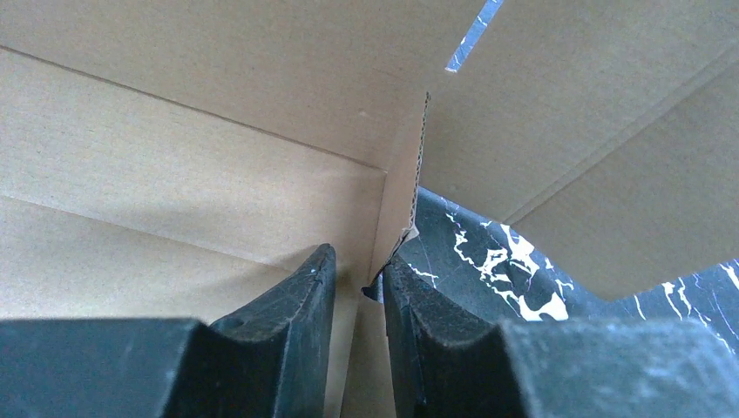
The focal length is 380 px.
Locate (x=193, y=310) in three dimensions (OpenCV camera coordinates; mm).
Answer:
(-59, 34, 130)

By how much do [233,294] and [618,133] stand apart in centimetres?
14.8

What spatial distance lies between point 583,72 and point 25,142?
19.6cm

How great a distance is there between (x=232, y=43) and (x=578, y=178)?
144mm

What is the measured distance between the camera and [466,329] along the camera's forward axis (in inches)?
2.87

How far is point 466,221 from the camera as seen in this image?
18.4 cm

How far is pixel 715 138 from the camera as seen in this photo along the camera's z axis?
0.384ft

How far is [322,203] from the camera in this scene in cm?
16.2

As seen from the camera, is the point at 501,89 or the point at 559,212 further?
the point at 559,212

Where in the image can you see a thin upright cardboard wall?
(396, 200)

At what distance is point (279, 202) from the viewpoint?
157 mm

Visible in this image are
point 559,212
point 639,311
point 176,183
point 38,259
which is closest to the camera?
point 38,259

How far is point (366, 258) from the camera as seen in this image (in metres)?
0.158

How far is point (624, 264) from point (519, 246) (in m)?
0.045

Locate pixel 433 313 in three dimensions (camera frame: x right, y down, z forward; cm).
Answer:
(1.6, 2.3, 8.5)

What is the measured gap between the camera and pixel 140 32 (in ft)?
0.451

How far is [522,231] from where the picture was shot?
189 millimetres

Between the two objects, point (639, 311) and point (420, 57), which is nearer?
point (420, 57)
